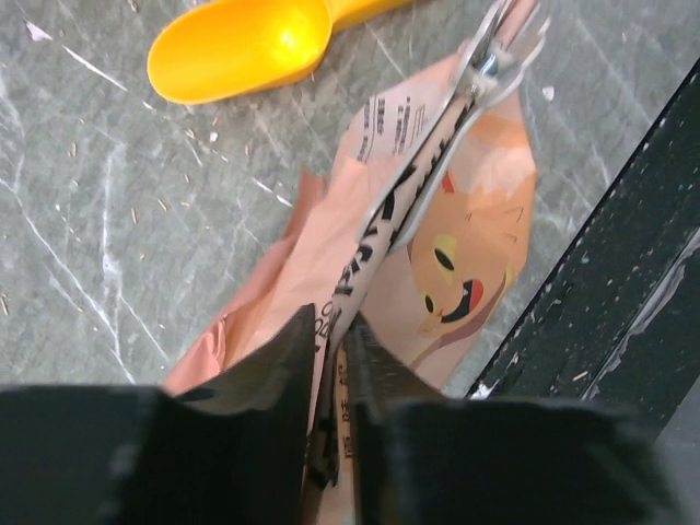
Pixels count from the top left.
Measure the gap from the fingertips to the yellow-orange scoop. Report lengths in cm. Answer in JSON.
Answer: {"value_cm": 21.7}
